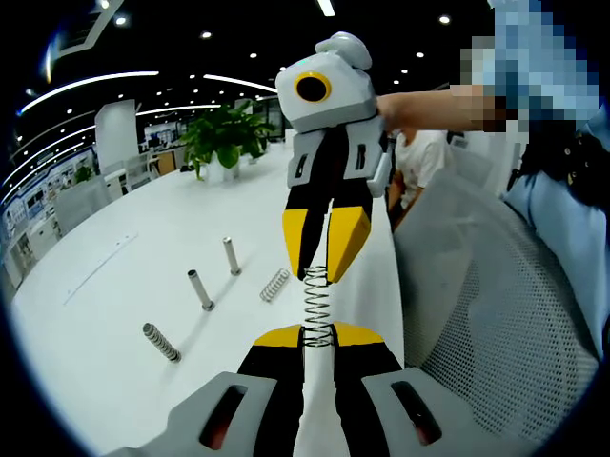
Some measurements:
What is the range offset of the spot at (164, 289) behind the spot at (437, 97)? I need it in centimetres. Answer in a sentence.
The distance from the camera to the spot at (164, 289) exceeds that to the spot at (437, 97) by 4.7 centimeters.

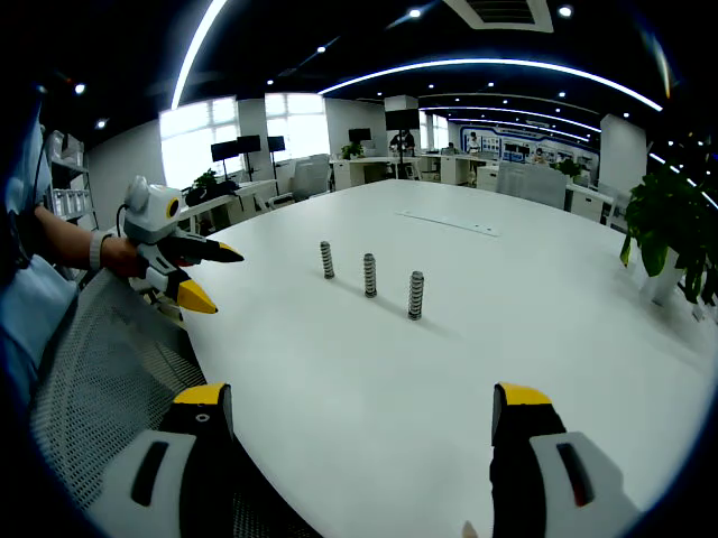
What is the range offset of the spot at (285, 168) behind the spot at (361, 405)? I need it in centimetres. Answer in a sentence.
The distance from the camera to the spot at (285, 168) exceeds that to the spot at (361, 405) by 433.9 centimeters.

